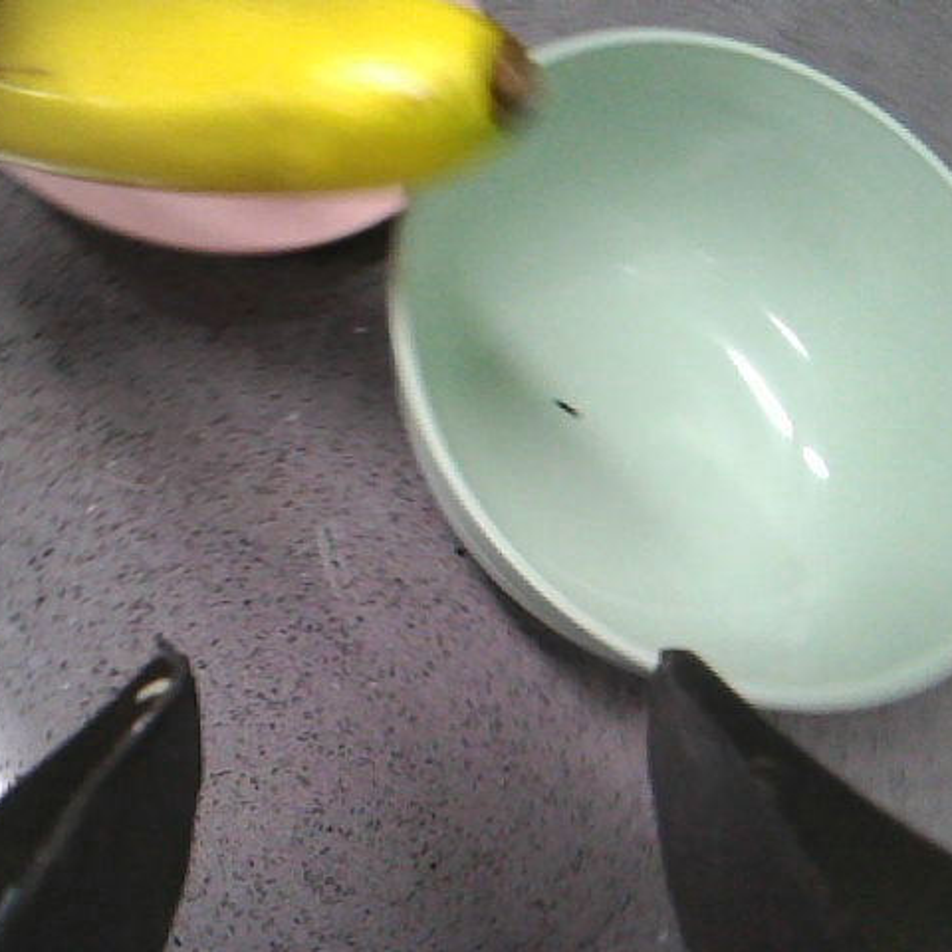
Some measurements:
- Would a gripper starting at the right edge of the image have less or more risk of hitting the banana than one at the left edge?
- Less.
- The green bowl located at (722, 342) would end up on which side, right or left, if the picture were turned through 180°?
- Left.
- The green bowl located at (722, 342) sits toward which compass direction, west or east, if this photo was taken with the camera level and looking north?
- East.
